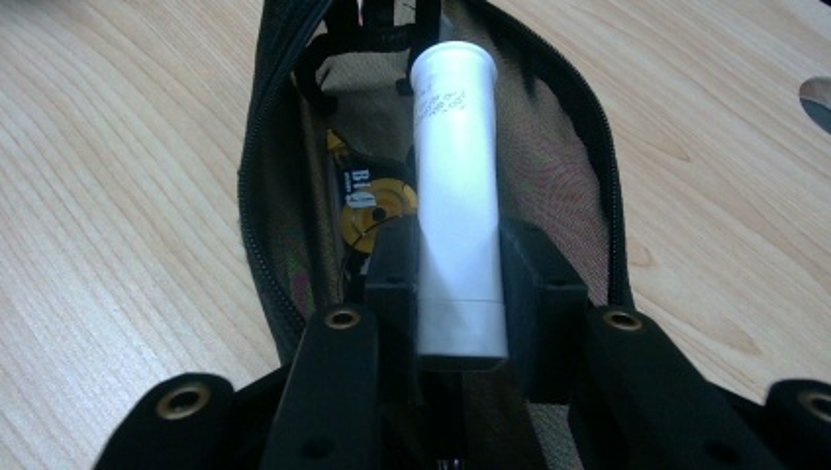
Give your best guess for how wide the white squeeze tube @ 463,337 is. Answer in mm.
20 millimetres
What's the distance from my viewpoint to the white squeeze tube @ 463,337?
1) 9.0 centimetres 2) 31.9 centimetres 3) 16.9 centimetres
1)
